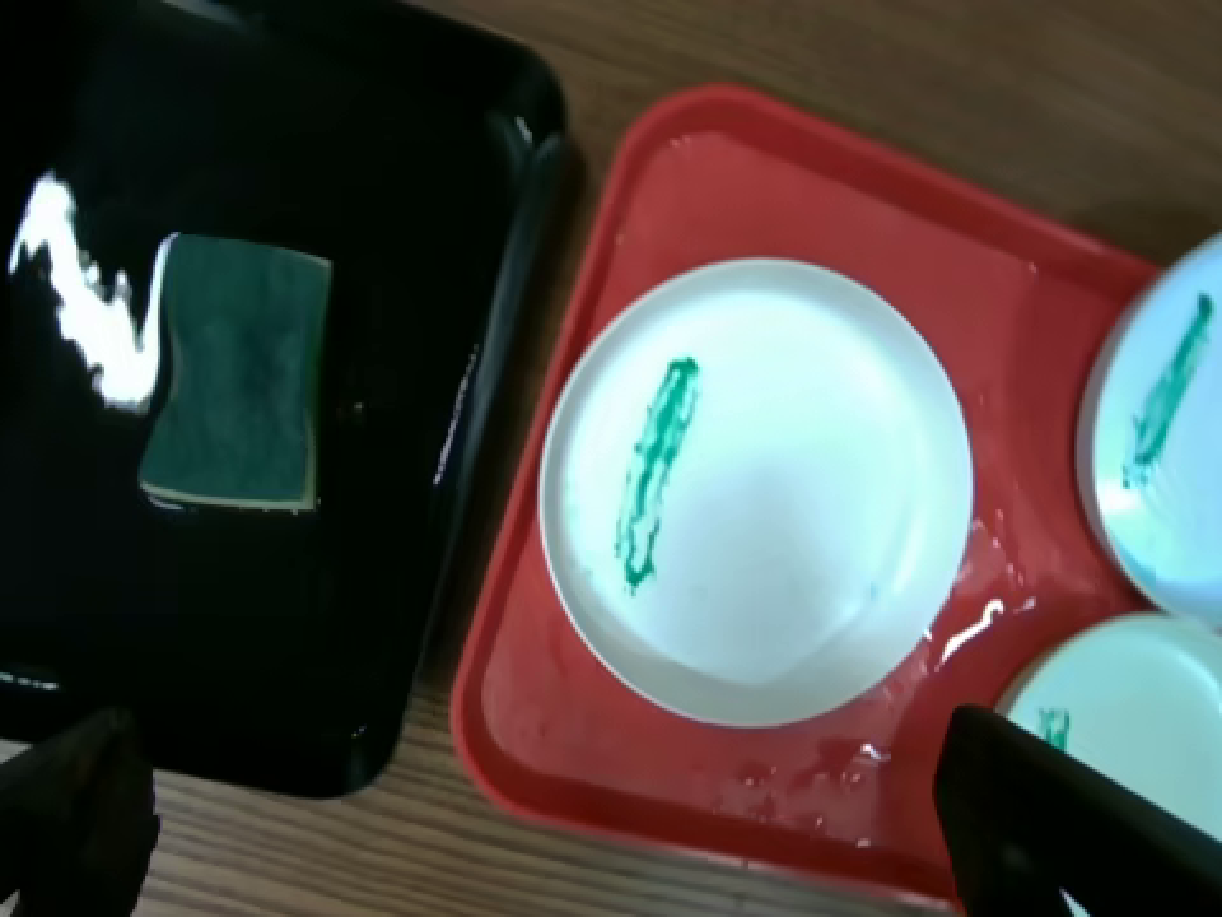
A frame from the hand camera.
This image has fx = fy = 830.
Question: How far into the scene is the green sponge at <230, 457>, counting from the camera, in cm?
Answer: 29.6 cm

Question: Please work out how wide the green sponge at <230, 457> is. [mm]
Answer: 51 mm

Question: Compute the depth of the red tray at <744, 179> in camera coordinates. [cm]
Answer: 34.0 cm

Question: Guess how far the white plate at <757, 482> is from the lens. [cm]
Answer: 34.5 cm

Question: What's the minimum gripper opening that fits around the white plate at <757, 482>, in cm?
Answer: 18.0 cm

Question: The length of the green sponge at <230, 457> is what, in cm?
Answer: 9.5 cm

